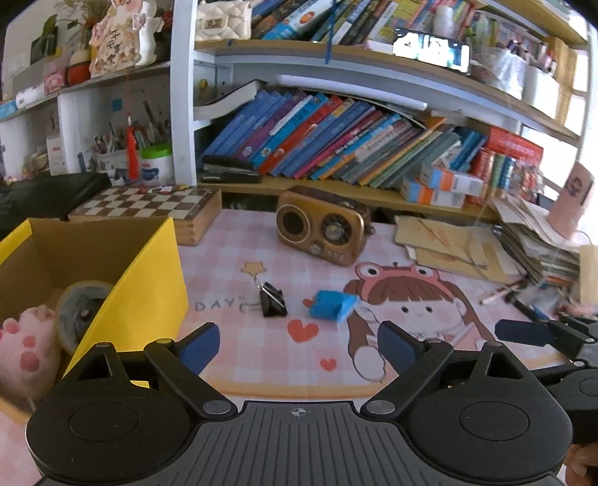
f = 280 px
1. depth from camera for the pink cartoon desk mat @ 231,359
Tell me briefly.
From the viewpoint of this photo, the pink cartoon desk mat @ 231,359 is 26.0cm away.
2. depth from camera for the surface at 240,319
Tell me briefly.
From the viewpoint of this photo, the surface at 240,319 is 30.5cm away.
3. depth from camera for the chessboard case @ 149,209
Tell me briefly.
From the viewpoint of this photo, the chessboard case @ 149,209 is 41.8cm away.
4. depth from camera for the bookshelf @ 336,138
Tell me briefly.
From the viewpoint of this photo, the bookshelf @ 336,138 is 54.0cm away.
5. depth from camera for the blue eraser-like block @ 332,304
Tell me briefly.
From the viewpoint of this photo, the blue eraser-like block @ 332,304 is 30.7cm away.
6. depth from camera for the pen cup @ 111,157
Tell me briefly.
From the viewpoint of this photo, the pen cup @ 111,157 is 60.0cm away.
